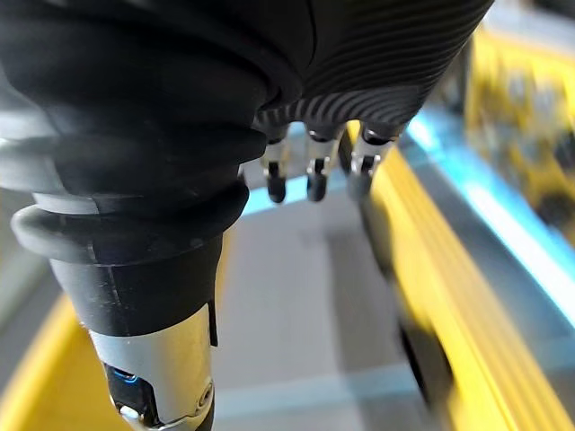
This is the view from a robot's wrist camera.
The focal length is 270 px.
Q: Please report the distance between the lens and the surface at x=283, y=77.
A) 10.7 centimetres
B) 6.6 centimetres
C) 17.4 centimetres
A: B) 6.6 centimetres
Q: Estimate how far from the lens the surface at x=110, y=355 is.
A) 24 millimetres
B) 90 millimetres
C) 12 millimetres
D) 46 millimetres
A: B) 90 millimetres
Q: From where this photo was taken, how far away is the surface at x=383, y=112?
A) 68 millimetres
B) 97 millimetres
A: B) 97 millimetres
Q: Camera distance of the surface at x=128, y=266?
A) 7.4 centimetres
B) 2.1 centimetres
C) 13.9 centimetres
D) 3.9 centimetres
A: A) 7.4 centimetres
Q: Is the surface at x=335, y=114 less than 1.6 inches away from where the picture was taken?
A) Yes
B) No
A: B) No
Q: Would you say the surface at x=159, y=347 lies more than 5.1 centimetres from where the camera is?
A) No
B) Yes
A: B) Yes
